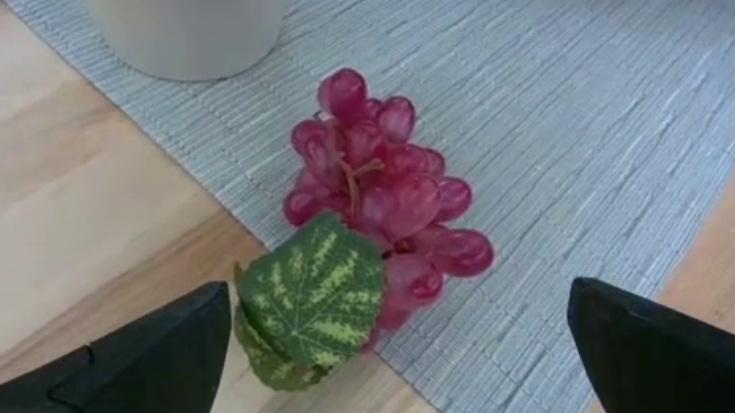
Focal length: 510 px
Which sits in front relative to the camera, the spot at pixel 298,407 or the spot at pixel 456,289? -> The spot at pixel 298,407 is closest.
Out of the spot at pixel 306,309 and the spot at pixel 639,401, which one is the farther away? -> It would be the spot at pixel 306,309.
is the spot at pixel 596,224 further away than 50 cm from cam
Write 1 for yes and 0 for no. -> 0
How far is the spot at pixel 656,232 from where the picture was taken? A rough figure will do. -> The camera is 26 cm from the spot at pixel 656,232.
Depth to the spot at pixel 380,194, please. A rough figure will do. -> Maybe 18 cm.
